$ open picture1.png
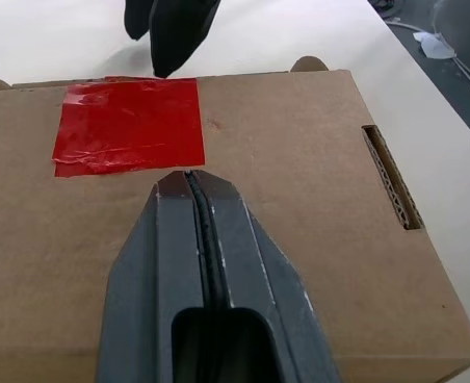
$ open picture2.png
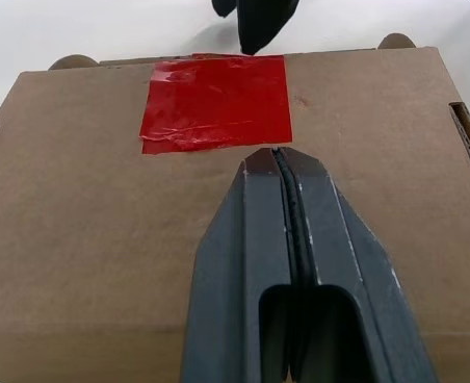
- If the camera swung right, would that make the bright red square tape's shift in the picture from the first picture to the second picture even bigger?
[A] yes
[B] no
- B
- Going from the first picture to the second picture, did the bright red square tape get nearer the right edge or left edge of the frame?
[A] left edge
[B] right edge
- B
